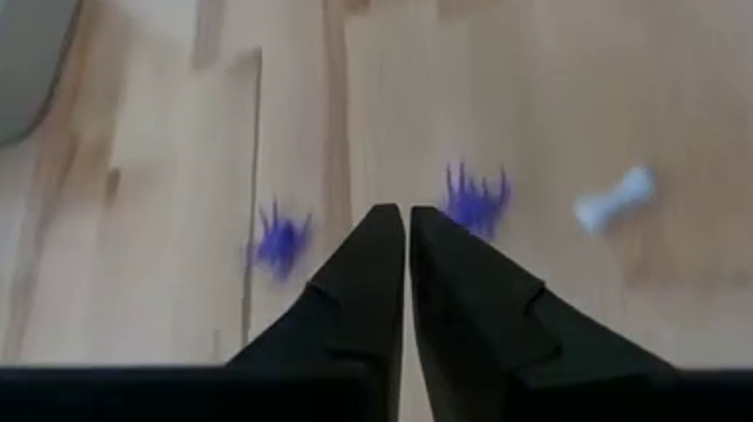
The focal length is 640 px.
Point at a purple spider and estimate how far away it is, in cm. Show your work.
Position in the image: (476, 206)
Endpoints: (448, 198), (504, 206)
Span in the image = √((504 − 448)² + (206 − 198)²) = 57 px
True span ≈ 2.0 cm
Depth = focal length × true span / span in the image = 640 × 2.0 / 57 = 22.5 cm
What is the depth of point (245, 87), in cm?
30.0
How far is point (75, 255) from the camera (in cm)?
29.6
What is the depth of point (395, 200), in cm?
23.6
